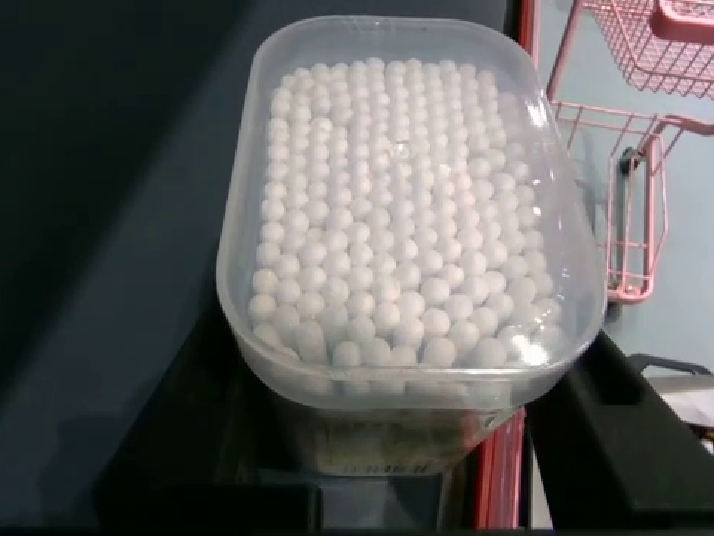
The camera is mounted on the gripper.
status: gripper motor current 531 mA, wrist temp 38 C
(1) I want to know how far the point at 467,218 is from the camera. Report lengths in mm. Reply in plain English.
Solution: Relative to the camera, the point at 467,218 sits at a depth of 96mm.
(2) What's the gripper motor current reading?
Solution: The gripper motor current is 531 mA.
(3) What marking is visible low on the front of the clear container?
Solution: There's a row of dark barcode-like bars near the bottom.
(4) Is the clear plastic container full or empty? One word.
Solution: Full
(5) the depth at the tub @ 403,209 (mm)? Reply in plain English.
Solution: The z-distance from the camera to the tub @ 403,209 is 96mm.
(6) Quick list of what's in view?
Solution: Clear tub of white-tipped swabs, pink wire carts, black gripper parts
